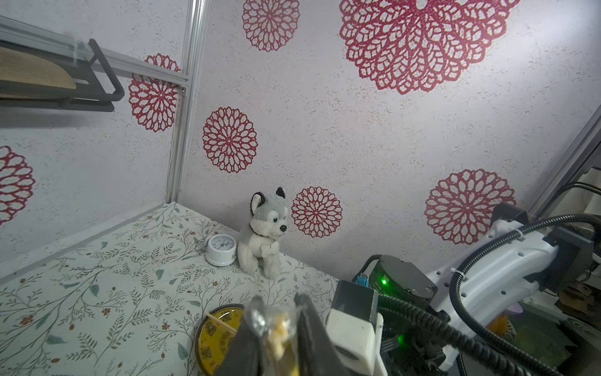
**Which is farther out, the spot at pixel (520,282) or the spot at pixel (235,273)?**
The spot at pixel (235,273).

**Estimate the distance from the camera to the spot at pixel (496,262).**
27.9 centimetres.

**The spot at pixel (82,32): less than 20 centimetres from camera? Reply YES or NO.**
NO.

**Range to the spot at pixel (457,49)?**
51.2 centimetres.

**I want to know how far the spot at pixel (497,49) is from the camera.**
49.3 centimetres.

